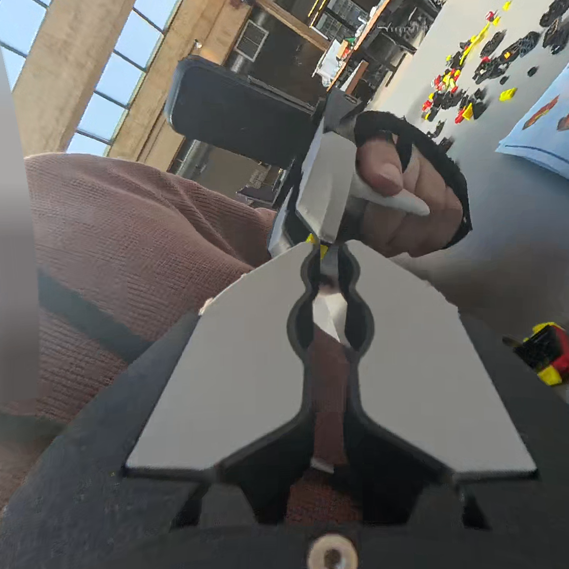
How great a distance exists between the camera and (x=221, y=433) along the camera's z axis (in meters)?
0.070

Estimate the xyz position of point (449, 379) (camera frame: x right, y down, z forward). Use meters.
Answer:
(0.032, 0.018, 0.076)

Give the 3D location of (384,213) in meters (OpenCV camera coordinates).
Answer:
(0.056, -0.038, 0.216)

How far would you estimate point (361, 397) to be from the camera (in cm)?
7.4

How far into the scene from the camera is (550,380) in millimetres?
162

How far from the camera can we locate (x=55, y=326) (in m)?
0.258

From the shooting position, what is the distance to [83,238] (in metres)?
0.301

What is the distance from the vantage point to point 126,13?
4196 mm

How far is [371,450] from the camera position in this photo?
0.229 feet

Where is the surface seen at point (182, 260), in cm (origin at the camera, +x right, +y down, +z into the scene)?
(-7.2, -1.8, 31.2)

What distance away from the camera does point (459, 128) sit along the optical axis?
41.6cm

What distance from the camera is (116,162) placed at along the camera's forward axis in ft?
1.243
